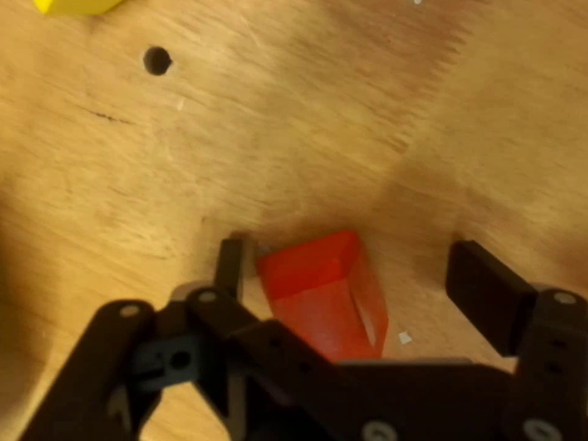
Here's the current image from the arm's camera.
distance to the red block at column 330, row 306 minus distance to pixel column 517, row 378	5.2 cm
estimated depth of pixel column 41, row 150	16.0 cm
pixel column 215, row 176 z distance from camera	16.0 cm
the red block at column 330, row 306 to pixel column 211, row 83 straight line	8.4 cm
